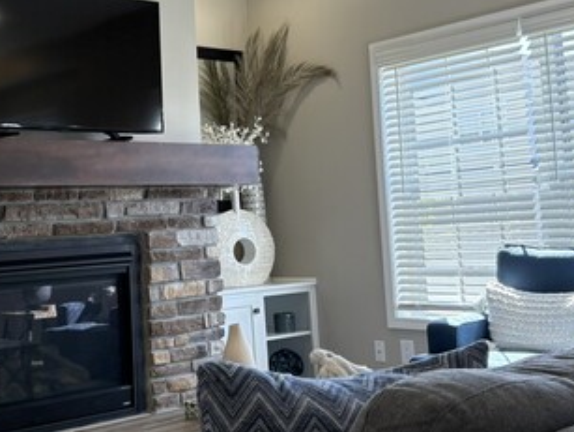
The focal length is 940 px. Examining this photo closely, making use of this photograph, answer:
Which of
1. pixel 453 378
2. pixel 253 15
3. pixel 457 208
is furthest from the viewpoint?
pixel 253 15

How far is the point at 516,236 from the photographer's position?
4720 mm

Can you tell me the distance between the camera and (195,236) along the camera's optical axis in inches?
182

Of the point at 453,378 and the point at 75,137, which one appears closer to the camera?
the point at 453,378

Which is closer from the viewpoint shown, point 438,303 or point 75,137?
point 75,137

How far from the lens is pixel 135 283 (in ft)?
14.5

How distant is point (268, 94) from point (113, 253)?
68.4 inches

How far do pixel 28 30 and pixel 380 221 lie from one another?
7.29ft

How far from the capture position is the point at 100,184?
13.4 ft

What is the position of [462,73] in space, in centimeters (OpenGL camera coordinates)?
(89, 73, -487)

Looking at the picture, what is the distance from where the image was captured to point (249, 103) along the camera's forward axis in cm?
563

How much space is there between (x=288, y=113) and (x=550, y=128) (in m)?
1.68

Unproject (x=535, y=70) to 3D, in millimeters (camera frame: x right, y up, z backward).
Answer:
(1169, 694, -4568)

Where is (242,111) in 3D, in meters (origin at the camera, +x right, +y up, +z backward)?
(-0.27, 0.63, -5.64)

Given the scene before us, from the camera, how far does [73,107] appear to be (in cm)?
412

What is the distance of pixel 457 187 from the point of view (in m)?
4.96

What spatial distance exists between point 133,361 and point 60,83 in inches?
52.4

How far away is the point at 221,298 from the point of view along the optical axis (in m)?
4.76

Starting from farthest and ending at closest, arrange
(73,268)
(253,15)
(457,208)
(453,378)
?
(253,15), (457,208), (73,268), (453,378)

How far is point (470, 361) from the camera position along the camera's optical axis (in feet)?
5.97

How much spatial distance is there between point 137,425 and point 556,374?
5.26ft

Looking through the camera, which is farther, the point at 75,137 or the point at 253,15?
the point at 253,15

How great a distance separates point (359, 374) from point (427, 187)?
334cm
